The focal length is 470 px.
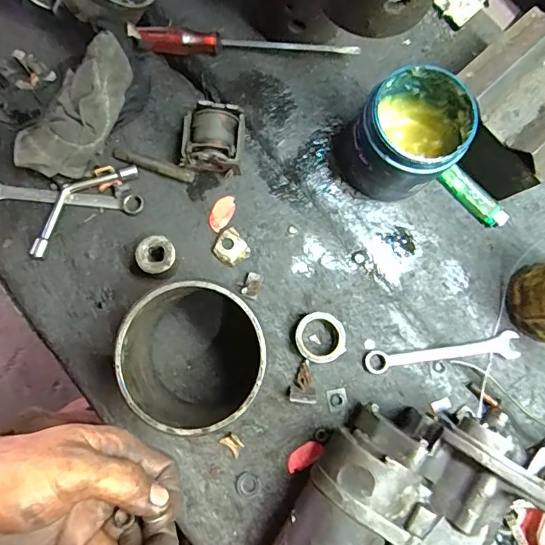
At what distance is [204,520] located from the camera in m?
0.424

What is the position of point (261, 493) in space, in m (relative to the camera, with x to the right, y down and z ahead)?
(-0.011, 0.198, 0.433)

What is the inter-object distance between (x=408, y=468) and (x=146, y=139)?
1.262 ft

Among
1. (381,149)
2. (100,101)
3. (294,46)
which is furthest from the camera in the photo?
(294,46)

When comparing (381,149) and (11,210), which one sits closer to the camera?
(381,149)

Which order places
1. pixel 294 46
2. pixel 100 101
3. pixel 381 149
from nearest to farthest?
pixel 381 149
pixel 100 101
pixel 294 46

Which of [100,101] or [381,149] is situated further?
[100,101]

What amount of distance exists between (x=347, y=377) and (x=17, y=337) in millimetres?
1066

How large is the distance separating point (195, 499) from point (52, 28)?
1.618ft

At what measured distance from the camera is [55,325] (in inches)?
17.28

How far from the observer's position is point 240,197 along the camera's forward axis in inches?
18.32

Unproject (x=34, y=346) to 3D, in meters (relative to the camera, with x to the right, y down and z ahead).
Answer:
(-0.621, 0.191, 1.208)

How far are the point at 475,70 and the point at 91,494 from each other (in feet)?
1.443

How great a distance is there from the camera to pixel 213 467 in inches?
17.07

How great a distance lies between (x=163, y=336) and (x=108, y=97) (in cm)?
23.2

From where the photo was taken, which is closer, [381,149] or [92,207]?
[381,149]

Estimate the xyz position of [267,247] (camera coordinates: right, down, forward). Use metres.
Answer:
(-0.006, -0.026, 0.459)

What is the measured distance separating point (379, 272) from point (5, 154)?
1.294 ft

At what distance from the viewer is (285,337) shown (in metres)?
0.453

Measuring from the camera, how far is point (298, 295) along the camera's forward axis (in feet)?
1.495

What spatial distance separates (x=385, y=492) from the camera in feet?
1.170

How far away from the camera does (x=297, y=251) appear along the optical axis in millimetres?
459

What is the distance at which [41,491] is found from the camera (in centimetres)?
24.6
